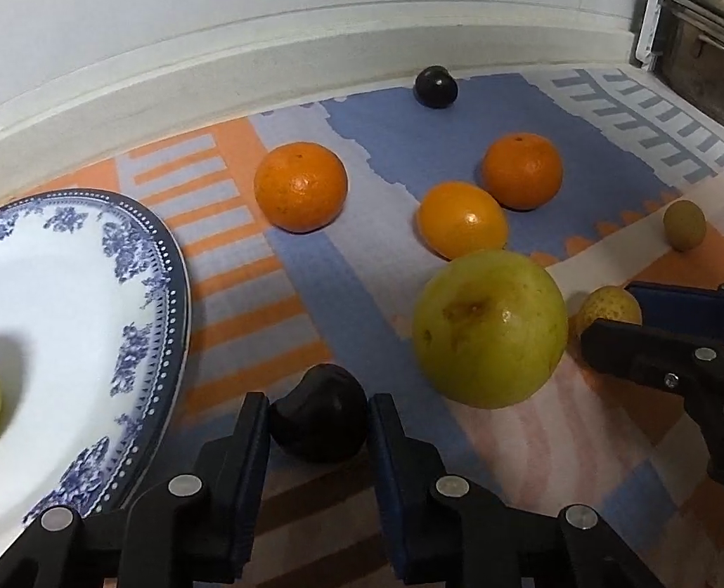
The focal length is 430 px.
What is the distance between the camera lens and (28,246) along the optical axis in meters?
0.173

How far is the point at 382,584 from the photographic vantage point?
0.098 metres

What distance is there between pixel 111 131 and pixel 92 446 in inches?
8.37

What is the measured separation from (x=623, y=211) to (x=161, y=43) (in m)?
0.300

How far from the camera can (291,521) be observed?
0.109 m

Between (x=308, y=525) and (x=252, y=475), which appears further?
(x=308, y=525)

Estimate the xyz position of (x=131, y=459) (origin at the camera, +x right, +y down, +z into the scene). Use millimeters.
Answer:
(-65, 48, 105)

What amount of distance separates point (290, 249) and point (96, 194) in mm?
109

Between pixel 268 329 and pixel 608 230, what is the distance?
176 mm

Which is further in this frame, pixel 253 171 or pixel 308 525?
pixel 253 171

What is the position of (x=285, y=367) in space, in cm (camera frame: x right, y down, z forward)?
(-2.6, 2.5, 14.3)

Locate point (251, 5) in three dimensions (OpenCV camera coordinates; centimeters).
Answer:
(-6.9, -19.4, 23.5)

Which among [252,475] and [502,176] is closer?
[252,475]

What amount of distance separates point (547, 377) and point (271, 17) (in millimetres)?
276

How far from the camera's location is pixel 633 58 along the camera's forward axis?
43.1cm

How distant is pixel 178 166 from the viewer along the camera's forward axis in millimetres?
218

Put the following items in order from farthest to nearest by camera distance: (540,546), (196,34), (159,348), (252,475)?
(196,34), (159,348), (252,475), (540,546)

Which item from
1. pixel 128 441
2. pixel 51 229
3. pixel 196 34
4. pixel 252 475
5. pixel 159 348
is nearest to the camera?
pixel 252 475

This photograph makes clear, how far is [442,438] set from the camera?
0.420 feet

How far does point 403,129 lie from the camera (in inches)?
9.91

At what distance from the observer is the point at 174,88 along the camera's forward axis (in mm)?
238

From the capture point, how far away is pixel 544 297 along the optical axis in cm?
11.0

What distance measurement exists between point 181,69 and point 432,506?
27.4 centimetres
